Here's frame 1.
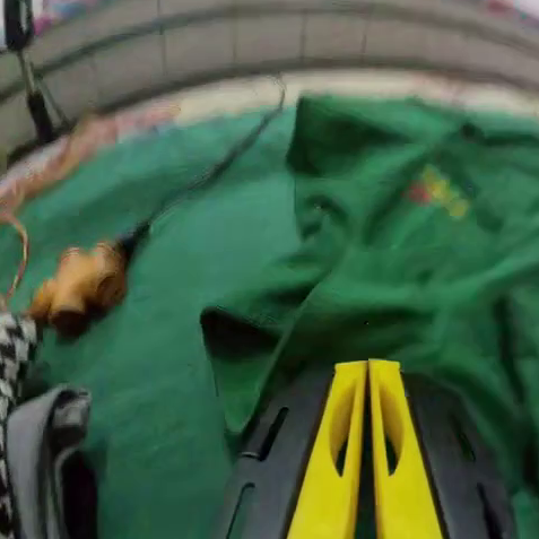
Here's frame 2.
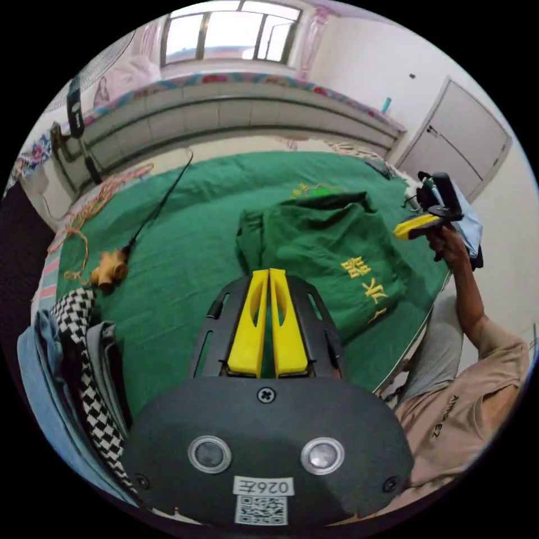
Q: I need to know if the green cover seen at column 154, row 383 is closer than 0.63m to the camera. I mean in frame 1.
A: yes
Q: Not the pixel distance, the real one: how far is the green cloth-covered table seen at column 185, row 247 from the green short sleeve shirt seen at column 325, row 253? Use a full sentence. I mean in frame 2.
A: The actual distance between the green cloth-covered table seen at column 185, row 247 and the green short sleeve shirt seen at column 325, row 253 is close to 0.318m.
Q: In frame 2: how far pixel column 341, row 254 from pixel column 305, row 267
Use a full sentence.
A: distance from pixel column 341, row 254 to pixel column 305, row 267 is roughly 0.108m
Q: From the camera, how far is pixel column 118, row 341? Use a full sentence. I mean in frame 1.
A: The camera is separated from pixel column 118, row 341 by 0.300m.
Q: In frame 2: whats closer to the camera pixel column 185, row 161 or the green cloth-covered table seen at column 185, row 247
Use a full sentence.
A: Pixel column 185, row 161 and the green cloth-covered table seen at column 185, row 247 differ in depth, and the closer of them is the green cloth-covered table seen at column 185, row 247.
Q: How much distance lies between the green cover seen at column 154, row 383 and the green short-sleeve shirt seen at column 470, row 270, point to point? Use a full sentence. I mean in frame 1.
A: Measured in 3D, the distance from the green cover seen at column 154, row 383 to the green short-sleeve shirt seen at column 470, row 270 is 0.310m.
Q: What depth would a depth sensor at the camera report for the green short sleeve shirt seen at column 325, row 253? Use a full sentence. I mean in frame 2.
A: Relative to the camera, the green short sleeve shirt seen at column 325, row 253 sits at a depth of 0.330m.
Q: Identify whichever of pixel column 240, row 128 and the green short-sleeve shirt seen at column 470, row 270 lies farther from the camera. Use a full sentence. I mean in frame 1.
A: Of the pair pixel column 240, row 128 and the green short-sleeve shirt seen at column 470, row 270, the one farther out is pixel column 240, row 128.
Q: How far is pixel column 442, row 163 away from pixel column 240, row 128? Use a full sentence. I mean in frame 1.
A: A string stretched from pixel column 442, row 163 to pixel column 240, row 128 would measure 0.309m.
